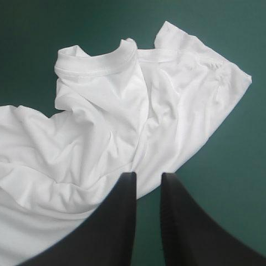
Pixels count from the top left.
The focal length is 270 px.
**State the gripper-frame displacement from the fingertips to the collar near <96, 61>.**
7 cm left / 2 cm up / 27 cm forward

